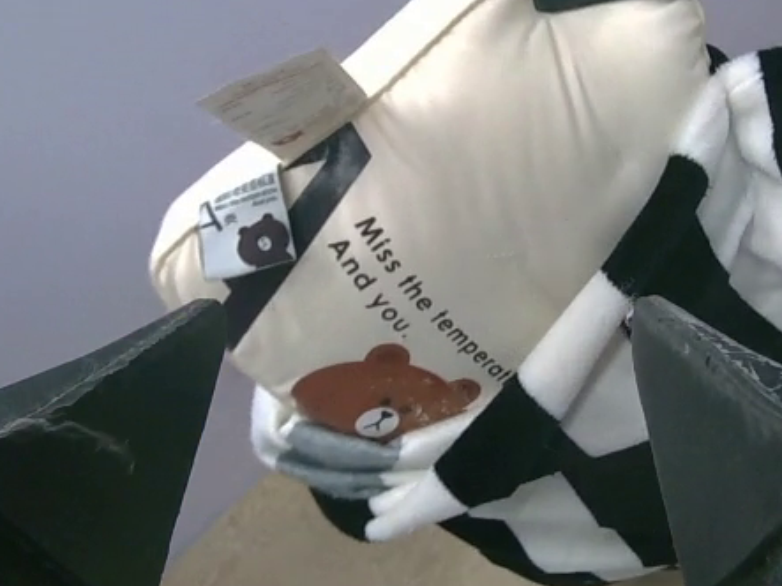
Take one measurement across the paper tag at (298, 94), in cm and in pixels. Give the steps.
Actual size ≈ 4.6 cm
Opposite edges: (241, 134), (342, 65)
Apparent size = √((342 − 241)² + (134 − 65)²) = 122 px
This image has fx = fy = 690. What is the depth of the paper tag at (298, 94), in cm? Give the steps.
Distance from the camera = focal length × actual size ÷ apparent size = 690 × 4.6 ÷ 122 = 26.0 cm
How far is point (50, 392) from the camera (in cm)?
9.2
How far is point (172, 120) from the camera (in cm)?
73.2
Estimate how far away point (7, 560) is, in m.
0.08
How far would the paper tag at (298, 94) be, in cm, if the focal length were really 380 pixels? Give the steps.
Distance from the camera = focal length × actual size ÷ apparent size = 380 × 4.6 ÷ 122 = 14.3 cm
